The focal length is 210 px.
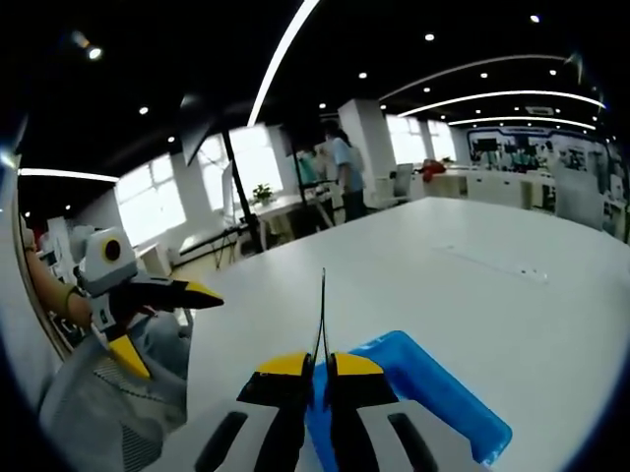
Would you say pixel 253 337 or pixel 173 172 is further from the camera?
pixel 173 172

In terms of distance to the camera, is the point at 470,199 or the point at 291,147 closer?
the point at 291,147

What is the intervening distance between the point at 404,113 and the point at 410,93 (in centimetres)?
103.2

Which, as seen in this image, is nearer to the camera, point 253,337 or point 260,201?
point 253,337

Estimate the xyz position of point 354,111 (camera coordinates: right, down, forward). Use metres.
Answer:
(0.668, -2.515, 3.073)

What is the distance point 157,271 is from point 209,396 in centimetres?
396.6

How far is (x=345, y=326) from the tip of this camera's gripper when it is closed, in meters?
0.177

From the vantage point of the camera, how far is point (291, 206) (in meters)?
2.002

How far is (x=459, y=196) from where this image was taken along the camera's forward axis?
7.841 feet

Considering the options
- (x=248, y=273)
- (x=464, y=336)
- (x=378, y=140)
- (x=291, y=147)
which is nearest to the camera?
(x=464, y=336)

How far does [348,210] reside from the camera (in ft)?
7.116

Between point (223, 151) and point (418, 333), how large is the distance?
13.704 feet

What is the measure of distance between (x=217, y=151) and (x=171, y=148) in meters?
0.962

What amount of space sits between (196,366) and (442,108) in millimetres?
6088

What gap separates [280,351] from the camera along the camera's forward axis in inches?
10.58

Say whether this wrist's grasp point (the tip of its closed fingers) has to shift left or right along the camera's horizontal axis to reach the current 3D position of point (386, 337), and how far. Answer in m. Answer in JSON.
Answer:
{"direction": "right", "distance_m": 0.065}

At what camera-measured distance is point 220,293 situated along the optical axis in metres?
0.485

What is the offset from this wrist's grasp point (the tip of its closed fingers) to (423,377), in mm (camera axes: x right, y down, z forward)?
(94, 55, 23)

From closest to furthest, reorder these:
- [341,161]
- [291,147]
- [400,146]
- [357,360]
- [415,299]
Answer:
[357,360], [415,299], [291,147], [341,161], [400,146]

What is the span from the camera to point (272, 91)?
2550 mm

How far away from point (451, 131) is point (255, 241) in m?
7.057

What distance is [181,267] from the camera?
3.381 m

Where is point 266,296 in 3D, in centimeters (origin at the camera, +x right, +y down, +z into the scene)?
(-11.0, 9.6, 42.8)

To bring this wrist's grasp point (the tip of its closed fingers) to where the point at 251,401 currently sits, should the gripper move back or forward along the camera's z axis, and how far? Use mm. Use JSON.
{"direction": "back", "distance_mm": 71}

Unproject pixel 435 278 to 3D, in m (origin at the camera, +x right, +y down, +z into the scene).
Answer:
(0.219, 0.050, 0.339)

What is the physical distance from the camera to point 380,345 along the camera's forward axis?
187mm

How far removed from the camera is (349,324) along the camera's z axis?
294mm
